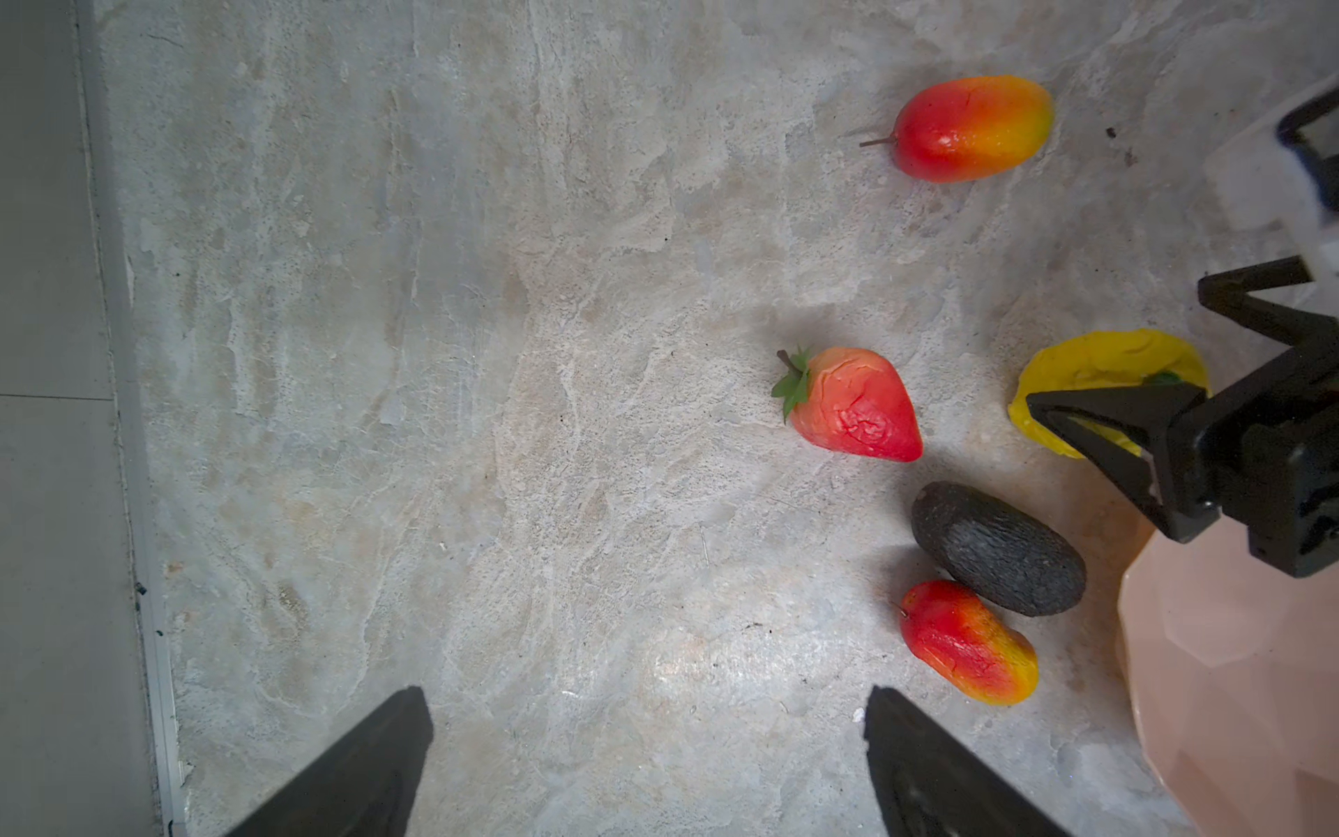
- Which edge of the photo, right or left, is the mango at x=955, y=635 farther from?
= left
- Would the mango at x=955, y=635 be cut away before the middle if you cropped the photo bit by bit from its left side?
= no
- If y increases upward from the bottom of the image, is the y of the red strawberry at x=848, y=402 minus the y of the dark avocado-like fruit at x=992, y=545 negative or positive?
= positive
